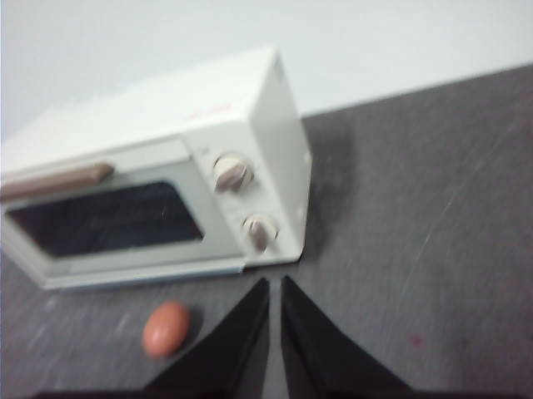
[request] Please say distance from gripper finger tip until the oven. In millimeters, please.
[reply] I'd put it at 262mm.
[request] What horizontal-and-vertical displacement aligns the gripper with the egg (millimeters)?
[reply] Just 106mm left and 187mm down.
[request] What is the remaining forward travel for the fingers to reach the egg (millimeters)?
[reply] 201mm more.
